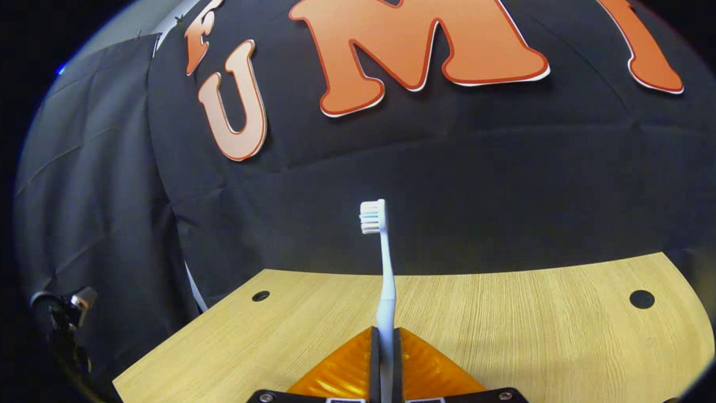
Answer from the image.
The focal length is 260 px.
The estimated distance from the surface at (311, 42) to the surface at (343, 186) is 301 millimetres.
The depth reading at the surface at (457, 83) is 283 millimetres.
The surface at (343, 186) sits 451 millimetres from the camera.
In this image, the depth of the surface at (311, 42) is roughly 344 millimetres.
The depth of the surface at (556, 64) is 201 millimetres.
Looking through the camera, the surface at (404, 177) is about 389 millimetres away.
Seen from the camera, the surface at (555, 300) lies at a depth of 278 millimetres.
